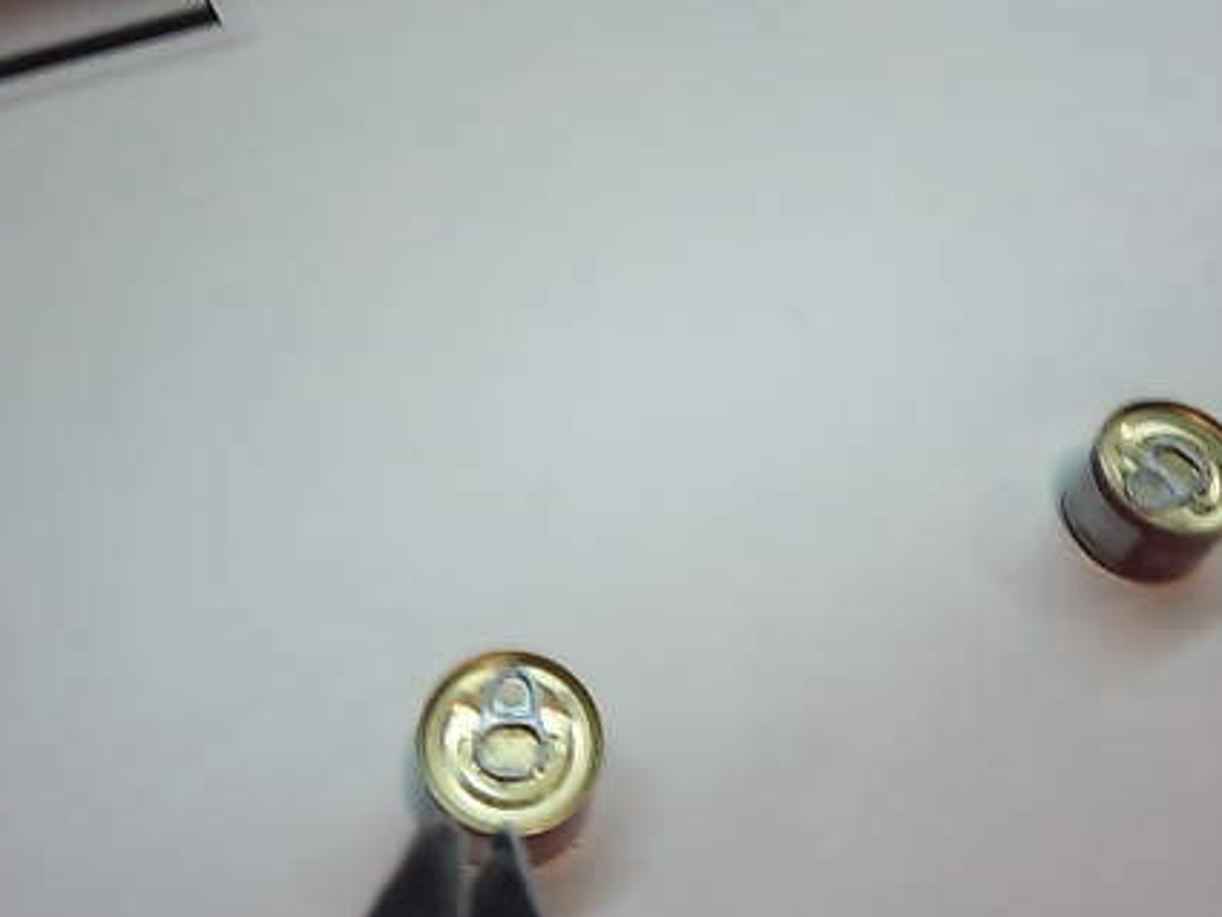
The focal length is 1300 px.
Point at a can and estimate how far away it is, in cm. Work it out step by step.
Position in the image: (1163, 484)
Endpoints: (1089, 554), (1221, 422)
Span in pixels = √((1221 − 1089)² + (554 − 422)²) = 187 px
True span ≈ 6.5 cm
Distance = focal length × true span / span in pixels = 1300 × 6.5 / 187 = 45.2 cm
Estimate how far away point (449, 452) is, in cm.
47.7
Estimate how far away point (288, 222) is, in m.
0.536
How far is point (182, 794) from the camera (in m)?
0.399
